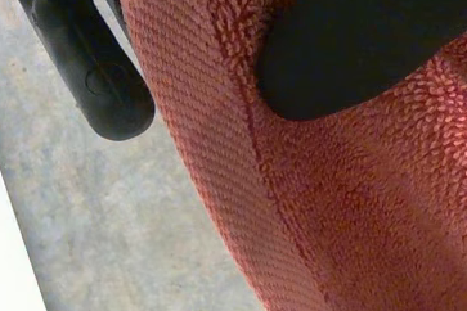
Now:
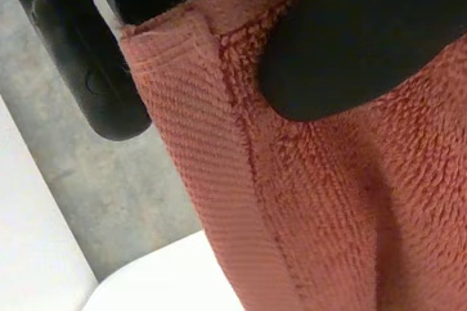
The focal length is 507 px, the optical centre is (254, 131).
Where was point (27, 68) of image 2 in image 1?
[70, 271]
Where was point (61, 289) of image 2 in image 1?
out of view
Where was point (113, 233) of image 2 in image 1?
out of view
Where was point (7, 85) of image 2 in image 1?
[49, 286]
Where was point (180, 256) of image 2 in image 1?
out of view
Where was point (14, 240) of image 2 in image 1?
out of view
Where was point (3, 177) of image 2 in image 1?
out of view
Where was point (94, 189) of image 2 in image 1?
out of view
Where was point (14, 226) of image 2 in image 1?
out of view
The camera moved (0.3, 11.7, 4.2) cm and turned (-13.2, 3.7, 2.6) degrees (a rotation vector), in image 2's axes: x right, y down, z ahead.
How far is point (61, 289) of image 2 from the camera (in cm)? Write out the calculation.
In image 1: out of view, so can't triangulate
Estimated depth ≈ 53.9 cm
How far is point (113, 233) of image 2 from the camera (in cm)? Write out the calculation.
In image 1: out of view, so can't triangulate
Estimated depth ≈ 64.1 cm
